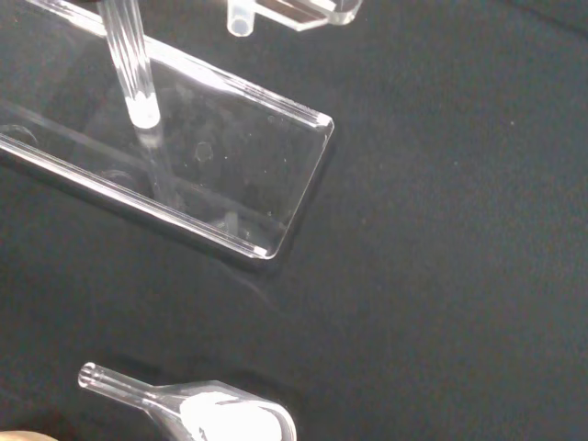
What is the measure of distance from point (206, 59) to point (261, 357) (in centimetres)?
18.0

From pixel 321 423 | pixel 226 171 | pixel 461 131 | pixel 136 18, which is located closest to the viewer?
pixel 136 18

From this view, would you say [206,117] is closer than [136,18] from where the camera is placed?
No

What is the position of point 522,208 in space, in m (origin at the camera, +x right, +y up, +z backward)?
(0.133, 0.008, -0.334)

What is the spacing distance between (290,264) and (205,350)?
6.3cm

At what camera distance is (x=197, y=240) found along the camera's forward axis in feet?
0.990

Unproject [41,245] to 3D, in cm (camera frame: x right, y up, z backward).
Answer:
(-13.1, -1.2, -29.1)

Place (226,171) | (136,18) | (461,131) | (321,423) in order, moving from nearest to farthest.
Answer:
(136,18) → (321,423) → (226,171) → (461,131)

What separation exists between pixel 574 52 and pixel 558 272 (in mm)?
158

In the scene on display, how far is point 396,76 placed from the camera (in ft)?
1.163

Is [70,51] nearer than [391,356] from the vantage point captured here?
No

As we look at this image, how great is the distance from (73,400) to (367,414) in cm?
14.2

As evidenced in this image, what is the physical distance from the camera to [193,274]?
0.295 metres

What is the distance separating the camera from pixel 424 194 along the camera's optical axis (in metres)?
0.329

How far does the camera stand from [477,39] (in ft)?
1.223

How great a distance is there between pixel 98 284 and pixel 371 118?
0.183m

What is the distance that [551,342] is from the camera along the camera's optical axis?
30.9 cm

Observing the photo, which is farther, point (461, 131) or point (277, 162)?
point (461, 131)

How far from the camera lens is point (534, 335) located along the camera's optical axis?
1.012 feet

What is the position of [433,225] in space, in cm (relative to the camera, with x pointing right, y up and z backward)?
(7.8, -0.2, -32.3)

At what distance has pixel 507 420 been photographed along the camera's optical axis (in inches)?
11.47

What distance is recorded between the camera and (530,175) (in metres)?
0.343

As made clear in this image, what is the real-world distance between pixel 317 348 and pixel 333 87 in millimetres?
159
